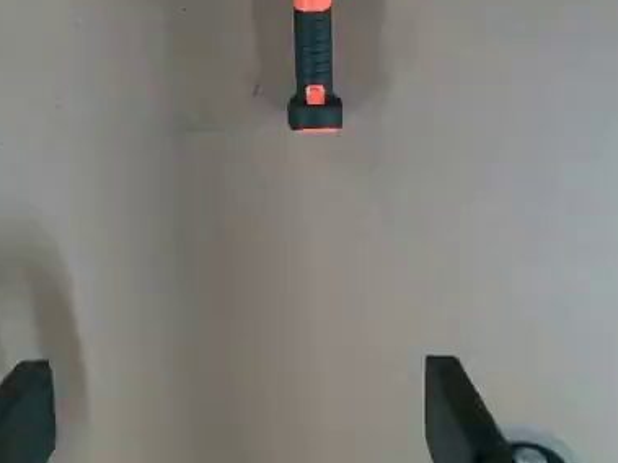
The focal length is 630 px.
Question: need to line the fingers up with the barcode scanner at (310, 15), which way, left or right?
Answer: Right

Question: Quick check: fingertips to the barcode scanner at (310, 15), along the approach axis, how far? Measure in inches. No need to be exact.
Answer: 15 in

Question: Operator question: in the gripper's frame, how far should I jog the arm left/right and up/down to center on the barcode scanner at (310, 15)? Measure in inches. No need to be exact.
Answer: Right: 1 in, up: 4 in

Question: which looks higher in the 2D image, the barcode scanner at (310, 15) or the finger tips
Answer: The barcode scanner at (310, 15)

